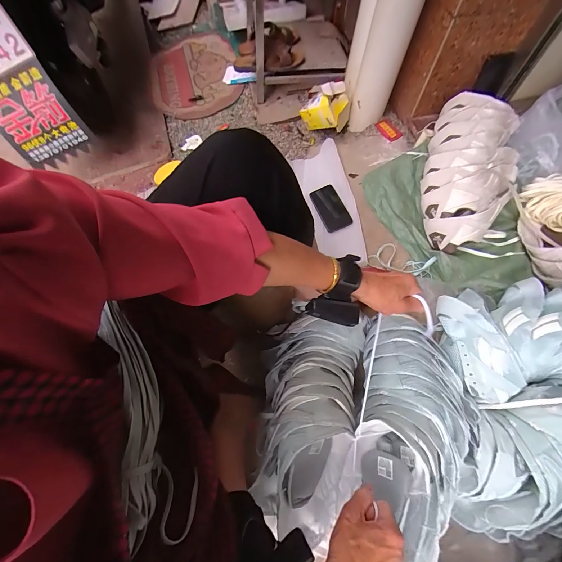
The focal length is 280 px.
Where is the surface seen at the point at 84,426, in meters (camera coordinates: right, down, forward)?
(-0.144, 0.106, 0.201)

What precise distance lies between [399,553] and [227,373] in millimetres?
342

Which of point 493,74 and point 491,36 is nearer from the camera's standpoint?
point 491,36

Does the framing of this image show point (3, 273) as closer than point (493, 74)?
Yes

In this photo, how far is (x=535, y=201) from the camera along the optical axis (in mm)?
667

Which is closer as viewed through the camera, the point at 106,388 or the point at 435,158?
the point at 106,388

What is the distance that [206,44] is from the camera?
1169 mm

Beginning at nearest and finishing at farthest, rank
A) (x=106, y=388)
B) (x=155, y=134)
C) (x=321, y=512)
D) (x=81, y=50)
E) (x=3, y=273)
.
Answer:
1. (x=3, y=273)
2. (x=106, y=388)
3. (x=321, y=512)
4. (x=81, y=50)
5. (x=155, y=134)

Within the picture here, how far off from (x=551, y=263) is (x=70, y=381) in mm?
788

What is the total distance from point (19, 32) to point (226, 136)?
2.378ft

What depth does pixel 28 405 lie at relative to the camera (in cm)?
16.4

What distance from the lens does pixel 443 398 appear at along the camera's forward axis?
0.447 meters

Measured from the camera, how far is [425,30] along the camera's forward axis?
725mm

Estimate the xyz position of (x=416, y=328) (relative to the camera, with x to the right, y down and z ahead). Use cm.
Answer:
(24.9, 8.8, 52.2)

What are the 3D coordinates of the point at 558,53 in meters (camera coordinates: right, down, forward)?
(0.696, -0.572, 0.722)

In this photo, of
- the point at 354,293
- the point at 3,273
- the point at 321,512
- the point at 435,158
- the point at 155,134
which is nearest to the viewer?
the point at 3,273

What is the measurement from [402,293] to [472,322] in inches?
7.14

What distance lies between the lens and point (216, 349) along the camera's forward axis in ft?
1.459

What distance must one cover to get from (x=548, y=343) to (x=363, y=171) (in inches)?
23.76

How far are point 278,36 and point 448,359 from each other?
1.164 m

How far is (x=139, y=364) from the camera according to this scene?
0.309m

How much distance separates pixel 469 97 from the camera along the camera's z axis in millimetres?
682

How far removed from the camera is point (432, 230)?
660mm
